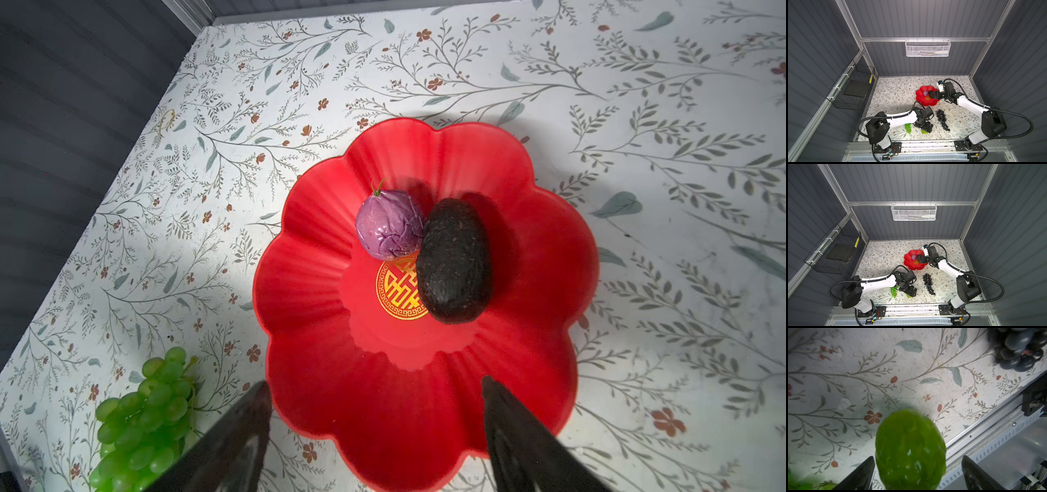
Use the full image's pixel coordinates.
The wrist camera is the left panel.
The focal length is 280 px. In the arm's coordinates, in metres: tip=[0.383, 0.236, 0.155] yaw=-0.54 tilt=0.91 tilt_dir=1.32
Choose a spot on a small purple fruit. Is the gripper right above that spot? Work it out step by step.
Small purple fruit: at (389, 225)
Where the gripper would land: (436, 377)
Offset right in the picture ≈ -0.020 m
Offset up in the picture ≈ 0.102 m
Picture right, in the arm's axes = (cos(yaw), sin(yaw)) = (cos(-0.54), sin(-0.54)) = (0.858, -0.514)
Picture up, in the arm's axes = (-sin(yaw), cos(yaw)) = (0.514, 0.858)
Move = offset right × picture right + offset up × picture up = -0.020 × (0.858, -0.514) + 0.102 × (0.514, 0.858) = (0.035, 0.098) m
New position = tip + move = (0.383, 0.236) + (0.035, 0.098) = (0.418, 0.334) m
Length of the move = √(0.035² + 0.098²) = 0.104 m
Lined up (within 0.02 m)? 0.104 ≥ 0.02, so no
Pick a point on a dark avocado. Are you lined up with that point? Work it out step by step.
Dark avocado: at (455, 259)
Where the gripper would land: (436, 377)
Offset right in the picture ≈ 0.026 m
Offset up in the picture ≈ 0.070 m
Picture right, in the arm's axes = (cos(yaw), sin(yaw)) = (cos(-0.54), sin(-0.54)) = (0.858, -0.514)
Picture up, in the arm's axes = (-sin(yaw), cos(yaw)) = (0.514, 0.858)
Move = offset right × picture right + offset up × picture up = 0.026 × (0.858, -0.514) + 0.070 × (0.514, 0.858) = (0.058, 0.047) m
New position = tip + move = (0.383, 0.236) + (0.058, 0.047) = (0.441, 0.283) m
Length of the move = √(0.058² + 0.047²) = 0.075 m
Lined up (within 0.02 m)? 0.075 ≥ 0.02, so no
